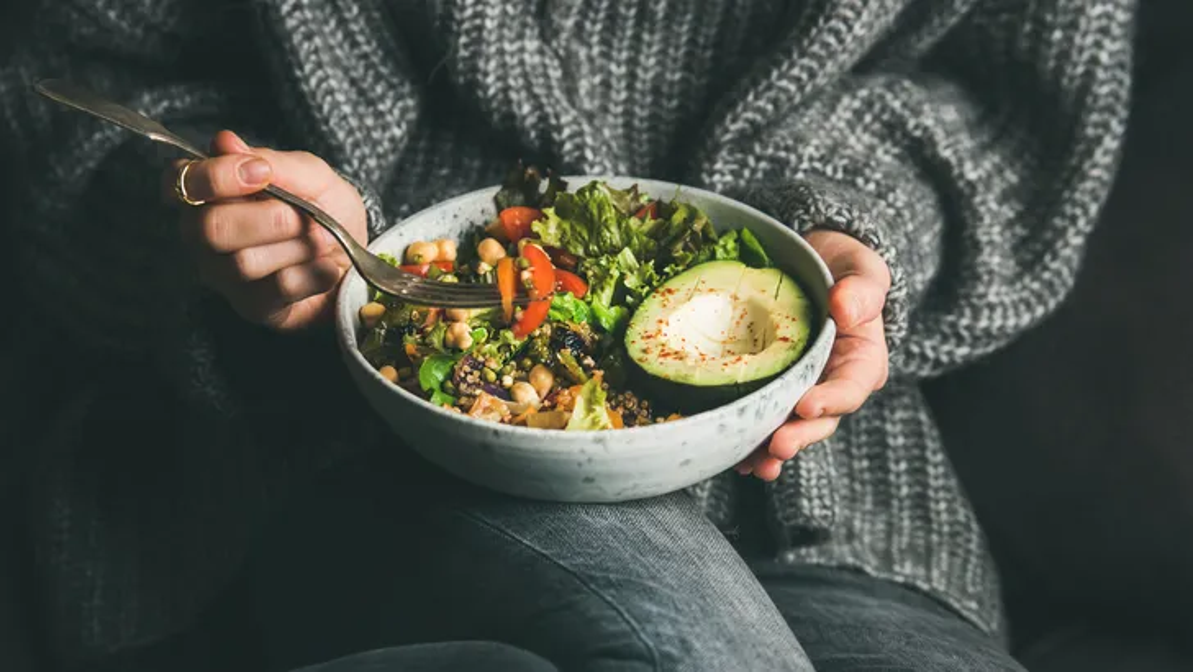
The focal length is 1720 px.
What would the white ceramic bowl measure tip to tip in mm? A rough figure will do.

167 mm

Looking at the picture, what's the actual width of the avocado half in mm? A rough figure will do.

74 mm

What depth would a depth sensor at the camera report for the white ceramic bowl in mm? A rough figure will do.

610 mm

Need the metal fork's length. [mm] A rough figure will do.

212 mm

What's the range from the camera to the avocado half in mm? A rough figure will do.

682 mm

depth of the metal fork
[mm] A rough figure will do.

677 mm

